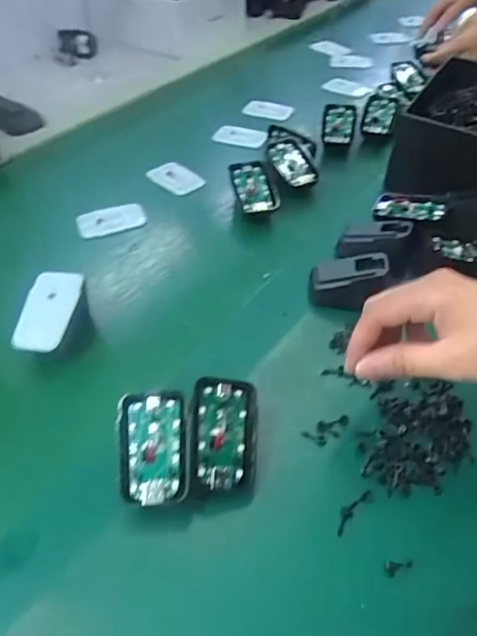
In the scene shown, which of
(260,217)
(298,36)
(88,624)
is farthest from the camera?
(298,36)

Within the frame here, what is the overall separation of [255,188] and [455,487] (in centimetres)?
34.8

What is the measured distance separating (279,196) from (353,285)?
165 millimetres

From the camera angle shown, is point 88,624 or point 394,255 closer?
point 88,624

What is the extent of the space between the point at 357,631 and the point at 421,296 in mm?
198

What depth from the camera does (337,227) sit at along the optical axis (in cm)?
52.7

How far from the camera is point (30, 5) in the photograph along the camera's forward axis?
885 mm

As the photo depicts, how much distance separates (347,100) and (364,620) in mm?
702

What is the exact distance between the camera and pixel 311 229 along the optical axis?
52.0 cm

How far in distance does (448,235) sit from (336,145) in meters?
0.221

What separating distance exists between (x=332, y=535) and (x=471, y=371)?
0.444ft

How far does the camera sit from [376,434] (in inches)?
13.76

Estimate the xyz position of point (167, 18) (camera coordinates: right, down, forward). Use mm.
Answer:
(-120, -506, 848)

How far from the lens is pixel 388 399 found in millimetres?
370

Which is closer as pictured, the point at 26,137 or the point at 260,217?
the point at 260,217

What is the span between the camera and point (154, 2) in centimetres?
82.2

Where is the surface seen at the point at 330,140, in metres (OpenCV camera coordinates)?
(0.115, -0.221, 0.627)

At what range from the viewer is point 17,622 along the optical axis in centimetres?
27.2

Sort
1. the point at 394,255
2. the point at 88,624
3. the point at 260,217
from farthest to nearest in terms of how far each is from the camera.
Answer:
the point at 260,217, the point at 394,255, the point at 88,624

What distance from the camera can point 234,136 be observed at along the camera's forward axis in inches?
26.49

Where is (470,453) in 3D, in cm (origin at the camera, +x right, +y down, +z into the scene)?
(15.9, 9.3, 34.3)

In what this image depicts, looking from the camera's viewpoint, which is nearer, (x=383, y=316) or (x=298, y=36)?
(x=383, y=316)

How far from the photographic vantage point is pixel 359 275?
1.373 ft
